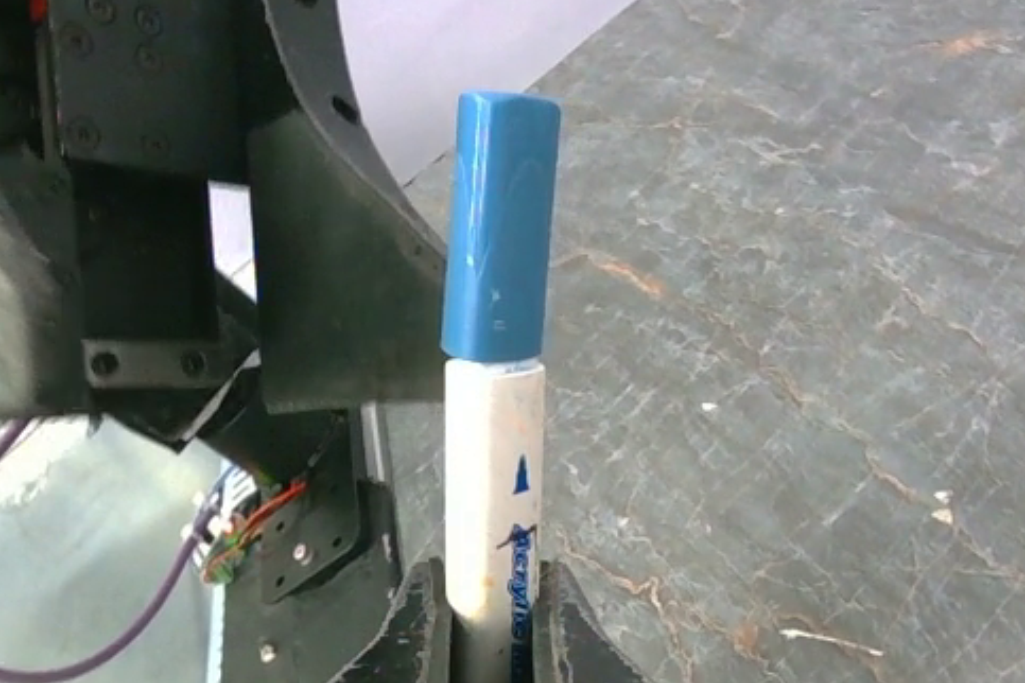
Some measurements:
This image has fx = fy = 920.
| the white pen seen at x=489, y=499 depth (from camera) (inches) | 4.5 |
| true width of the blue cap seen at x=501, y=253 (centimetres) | 1.1 |
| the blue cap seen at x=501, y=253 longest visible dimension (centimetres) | 3.0 |
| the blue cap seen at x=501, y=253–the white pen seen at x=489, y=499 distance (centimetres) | 3.0 |
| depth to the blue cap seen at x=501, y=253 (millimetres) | 105 |
